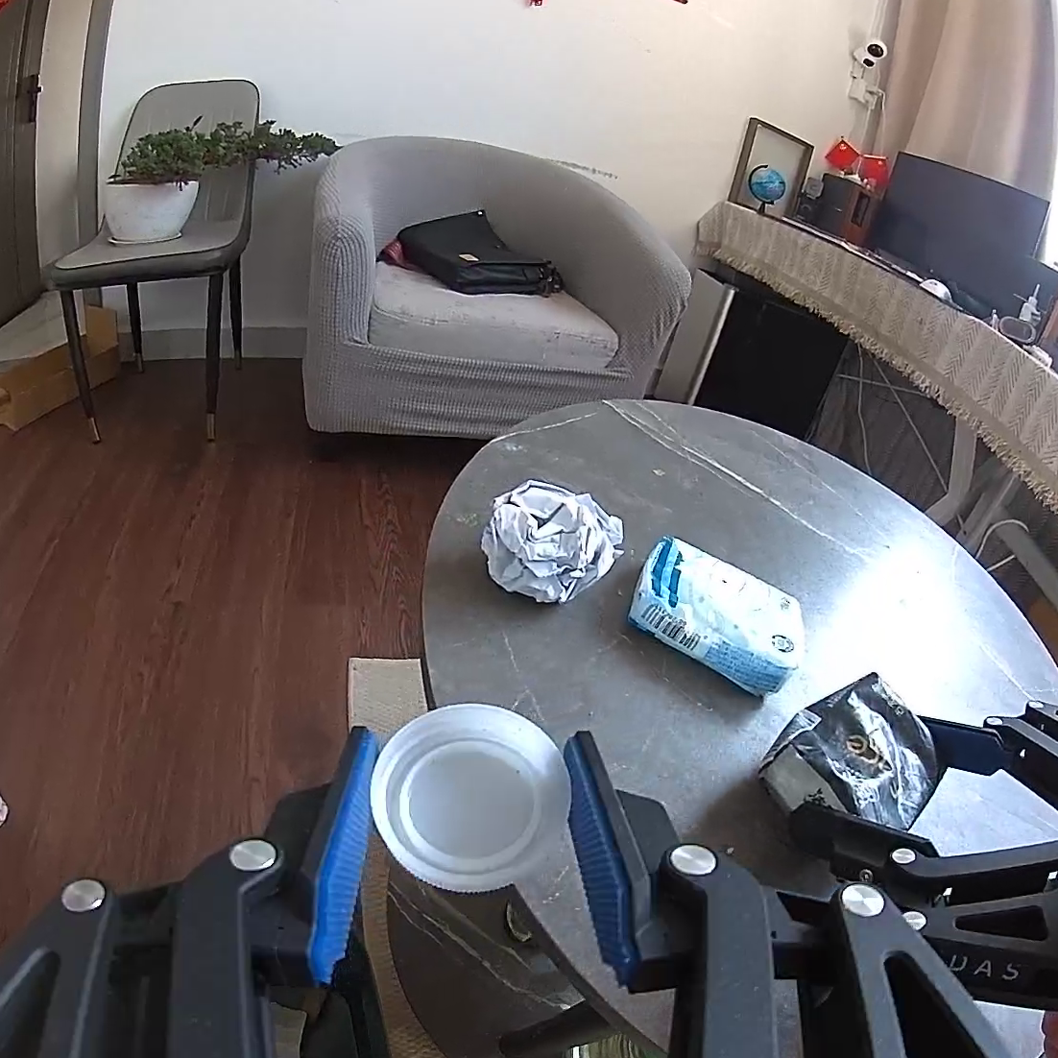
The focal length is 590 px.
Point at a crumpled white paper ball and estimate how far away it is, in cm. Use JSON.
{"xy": [552, 541], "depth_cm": 21.9}
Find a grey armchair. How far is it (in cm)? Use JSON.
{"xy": [485, 297], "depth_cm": 105.8}
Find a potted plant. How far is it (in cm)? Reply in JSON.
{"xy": [158, 191], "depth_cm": 86.4}
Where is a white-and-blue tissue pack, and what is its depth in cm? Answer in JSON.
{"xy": [720, 613], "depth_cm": 22.2}
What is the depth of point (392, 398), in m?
1.044
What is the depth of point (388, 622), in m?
0.913
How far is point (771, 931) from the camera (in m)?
0.064
